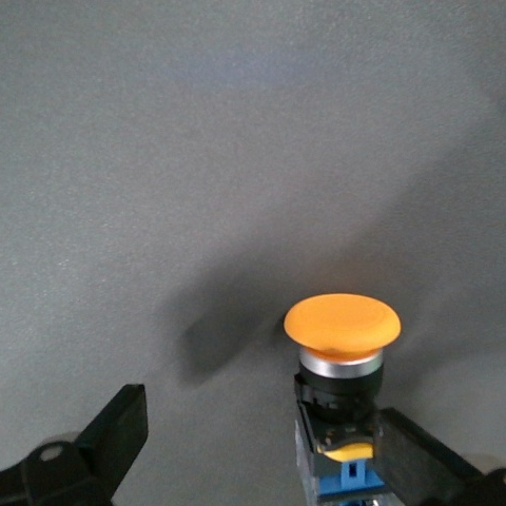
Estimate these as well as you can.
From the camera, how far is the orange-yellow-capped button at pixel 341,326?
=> 12.9 centimeters.
